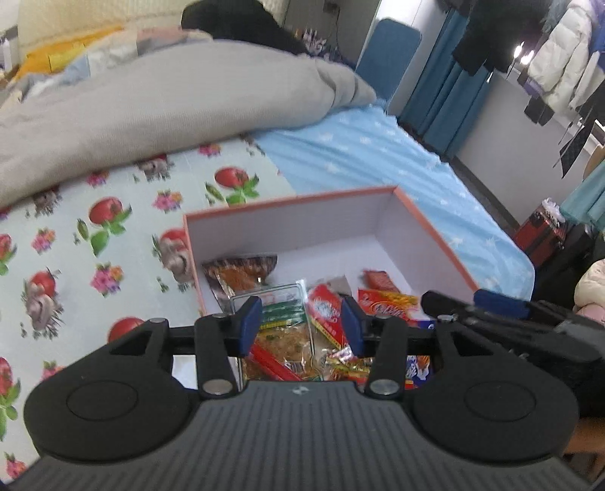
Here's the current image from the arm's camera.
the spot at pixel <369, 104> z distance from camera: 95cm.
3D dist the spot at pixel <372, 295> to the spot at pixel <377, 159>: 45cm.
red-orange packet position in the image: <382, 281>
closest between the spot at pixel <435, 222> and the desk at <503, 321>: Not in frame.
